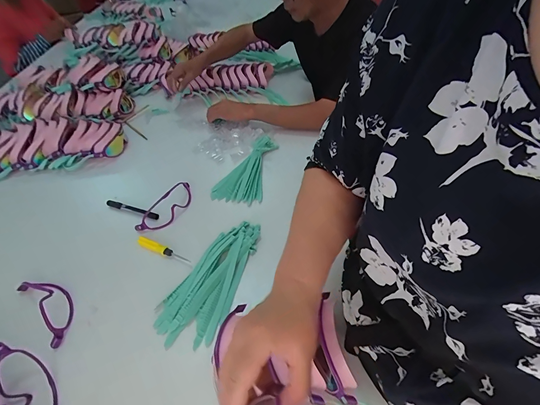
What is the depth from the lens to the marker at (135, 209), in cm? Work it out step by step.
Opposite edges: (106, 202), (159, 217)
Physical size across the view ≈ 12.5 cm
Size in the image = √((159 - 106)² + (217 - 202)²) = 55 px
Focal length ≈ 300 px
Depth = focal length · physical size / size in the image = 300 · 12.5 / 55 = 68.2 cm
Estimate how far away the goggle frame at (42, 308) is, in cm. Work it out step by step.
Opposite edges: (22, 282), (60, 345)
Physical size across the view ≈ 13.1 cm
Size in the image = √((60 - 22)² + (345 - 282)²) = 74 px
Depth = focal length · physical size / size in the image = 300 · 13.1 / 74 = 53.1 cm
